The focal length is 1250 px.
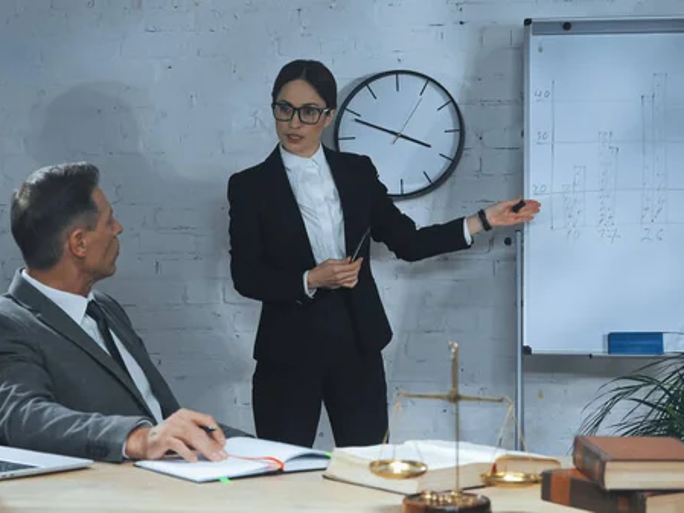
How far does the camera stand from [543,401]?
14.3ft

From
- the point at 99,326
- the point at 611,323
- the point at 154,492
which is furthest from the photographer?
the point at 611,323

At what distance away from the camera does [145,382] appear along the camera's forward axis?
269 cm

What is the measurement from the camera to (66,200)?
2649 mm

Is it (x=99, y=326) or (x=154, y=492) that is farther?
(x=99, y=326)

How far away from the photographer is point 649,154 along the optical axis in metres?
4.17

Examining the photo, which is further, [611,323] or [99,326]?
[611,323]

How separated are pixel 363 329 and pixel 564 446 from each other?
0.95 m

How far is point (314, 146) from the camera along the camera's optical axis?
394 cm

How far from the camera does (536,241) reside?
165 inches

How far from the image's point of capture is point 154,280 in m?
4.52

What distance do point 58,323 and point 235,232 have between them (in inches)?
60.7

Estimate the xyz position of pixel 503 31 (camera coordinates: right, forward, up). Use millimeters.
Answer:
(565, 4371, 789)

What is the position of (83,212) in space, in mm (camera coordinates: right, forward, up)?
(-552, 2662, 94)

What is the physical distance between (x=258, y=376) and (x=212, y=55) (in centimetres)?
126

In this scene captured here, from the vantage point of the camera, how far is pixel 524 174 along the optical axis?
4195 millimetres

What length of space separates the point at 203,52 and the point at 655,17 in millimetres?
1588

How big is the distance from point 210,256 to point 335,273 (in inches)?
35.9

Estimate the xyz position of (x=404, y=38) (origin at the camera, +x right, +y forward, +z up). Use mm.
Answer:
(221, 4418, 770)

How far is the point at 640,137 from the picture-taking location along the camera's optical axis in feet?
13.7

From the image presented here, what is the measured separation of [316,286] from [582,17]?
53.9 inches

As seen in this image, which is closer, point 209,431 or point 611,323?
point 209,431

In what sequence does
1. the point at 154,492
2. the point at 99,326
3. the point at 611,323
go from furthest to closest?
1. the point at 611,323
2. the point at 99,326
3. the point at 154,492
